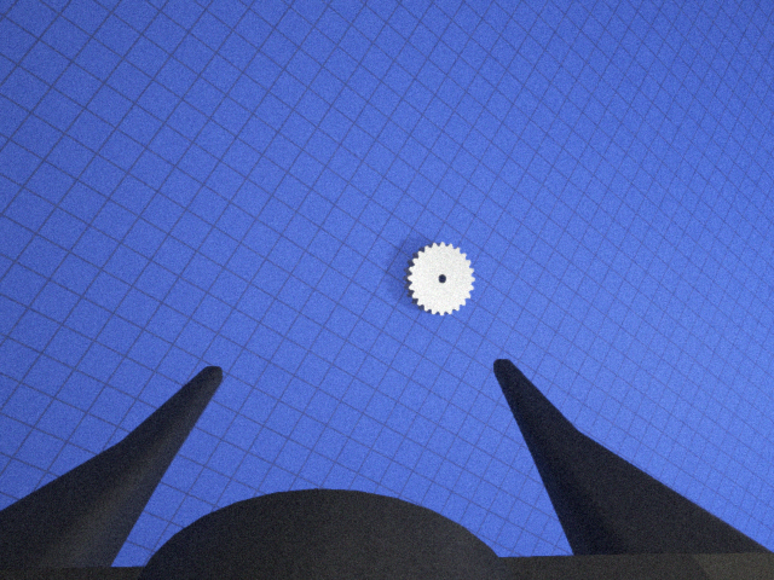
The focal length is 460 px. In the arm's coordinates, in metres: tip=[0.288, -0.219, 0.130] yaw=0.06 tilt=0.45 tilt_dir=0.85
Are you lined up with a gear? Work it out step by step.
Gear: at (448, 283)
Spot straight below the gripper: (298, 331)
Error right in the image ≈ 0.099 m
Error up in the image ≈ 0.028 m
Image right, in the arm's axes = (cos(yaw), sin(yaw)) = (cos(0.06), sin(0.06)) = (0.998, 0.060)
Image up, in the arm's axes = (-sin(yaw), cos(yaw)) = (-0.060, 0.998)
Move = error right * image right + error up * image up = 0.099 * (0.998, 0.060) + 0.028 * (-0.060, 0.998) = (0.097, 0.034) m
New position = tip + move = (0.288, -0.219) + (0.097, 0.034) = (0.385, -0.185) m
Distance to move = sqrt(0.097^2 + 0.034^2) = 0.103 m
Lined up (within 0.02 m)? 0.103 >= 0.02, so no
